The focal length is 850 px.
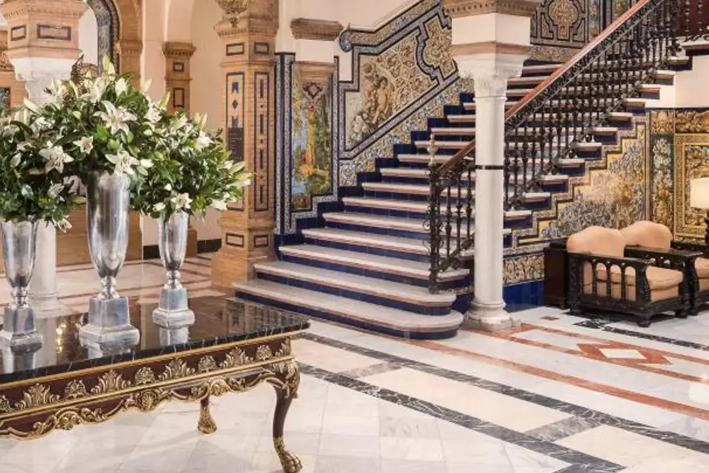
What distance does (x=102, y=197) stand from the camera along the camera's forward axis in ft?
12.4

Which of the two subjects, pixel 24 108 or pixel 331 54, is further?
pixel 331 54

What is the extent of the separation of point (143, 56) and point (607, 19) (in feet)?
22.0

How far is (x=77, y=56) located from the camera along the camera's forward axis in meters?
6.91

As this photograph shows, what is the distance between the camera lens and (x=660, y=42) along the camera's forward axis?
10348 mm

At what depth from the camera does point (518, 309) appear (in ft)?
27.5

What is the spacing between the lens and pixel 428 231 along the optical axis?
8.38 m

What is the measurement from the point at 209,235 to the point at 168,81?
2495 millimetres

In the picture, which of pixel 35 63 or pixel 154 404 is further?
pixel 35 63

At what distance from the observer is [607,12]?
1269cm

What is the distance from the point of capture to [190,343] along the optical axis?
150 inches

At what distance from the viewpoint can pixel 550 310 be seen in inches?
335

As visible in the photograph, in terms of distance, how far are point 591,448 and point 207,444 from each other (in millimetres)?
2033

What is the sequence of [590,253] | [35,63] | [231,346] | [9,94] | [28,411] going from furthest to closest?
[9,94]
[590,253]
[35,63]
[231,346]
[28,411]

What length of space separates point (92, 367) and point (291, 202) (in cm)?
570

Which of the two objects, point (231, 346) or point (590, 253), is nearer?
point (231, 346)

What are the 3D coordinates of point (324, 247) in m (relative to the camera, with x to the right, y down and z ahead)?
(-0.35, 0.09, 9.01)

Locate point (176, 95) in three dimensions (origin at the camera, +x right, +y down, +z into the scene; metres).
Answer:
(-2.49, -1.96, 11.53)

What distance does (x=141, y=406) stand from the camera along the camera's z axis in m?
3.70

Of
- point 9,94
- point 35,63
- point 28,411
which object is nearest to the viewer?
point 28,411

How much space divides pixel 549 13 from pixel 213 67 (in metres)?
4.78

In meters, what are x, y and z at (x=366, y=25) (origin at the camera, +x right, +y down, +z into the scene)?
(0.12, -2.74, 10.90)

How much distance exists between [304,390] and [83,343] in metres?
2.26
